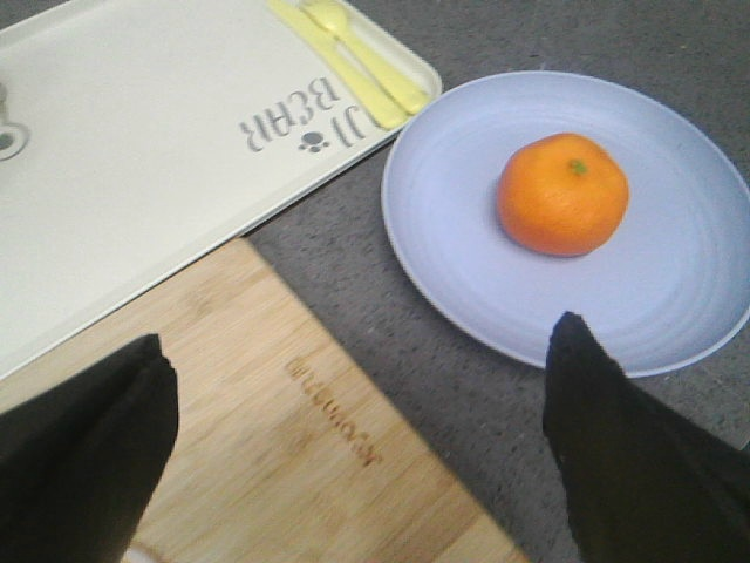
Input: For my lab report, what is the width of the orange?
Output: Probably around 71 mm.
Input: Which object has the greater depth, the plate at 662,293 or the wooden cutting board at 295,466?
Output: That would be the plate.
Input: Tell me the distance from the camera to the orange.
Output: 315 mm, roughly.
